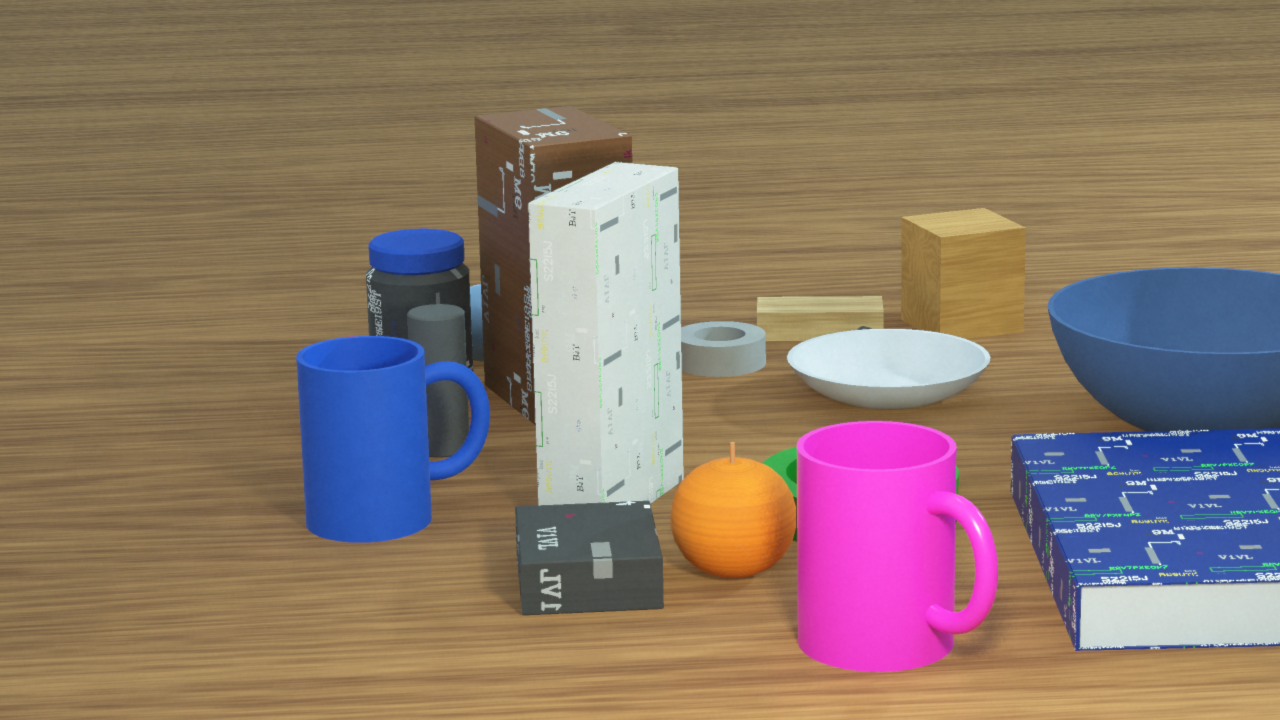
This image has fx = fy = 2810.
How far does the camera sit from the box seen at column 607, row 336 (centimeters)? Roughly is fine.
roughly 143 centimeters
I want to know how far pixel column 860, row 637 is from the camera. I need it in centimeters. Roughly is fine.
roughly 127 centimeters
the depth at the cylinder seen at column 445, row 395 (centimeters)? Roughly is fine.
roughly 157 centimeters
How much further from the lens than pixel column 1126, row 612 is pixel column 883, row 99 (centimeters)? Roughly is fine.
roughly 122 centimeters
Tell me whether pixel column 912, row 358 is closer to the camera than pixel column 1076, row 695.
no
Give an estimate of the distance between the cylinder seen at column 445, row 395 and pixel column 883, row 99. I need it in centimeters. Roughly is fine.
roughly 103 centimeters
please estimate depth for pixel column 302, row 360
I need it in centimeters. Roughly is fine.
roughly 145 centimeters
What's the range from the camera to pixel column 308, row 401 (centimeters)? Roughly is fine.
roughly 144 centimeters
